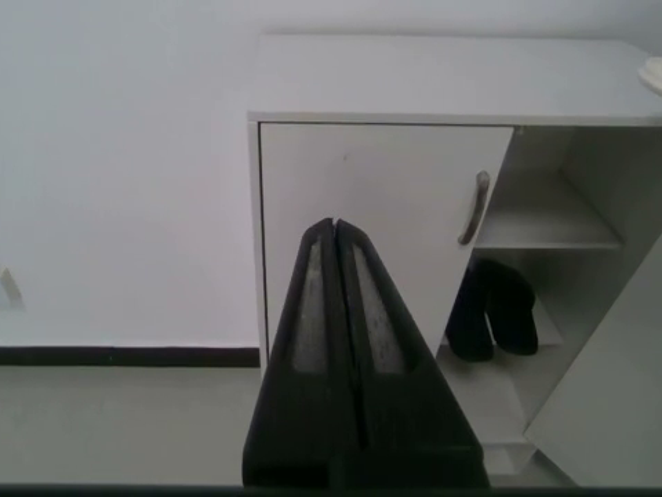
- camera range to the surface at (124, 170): 29.7 inches
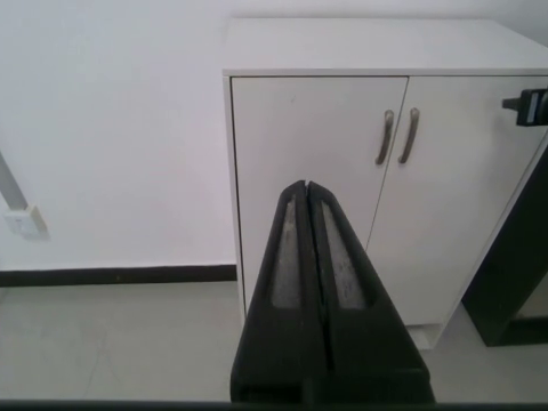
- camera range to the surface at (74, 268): 44.3 inches
